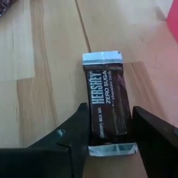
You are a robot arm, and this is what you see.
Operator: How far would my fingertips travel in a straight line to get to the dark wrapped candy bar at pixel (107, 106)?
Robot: 0.9 centimeters
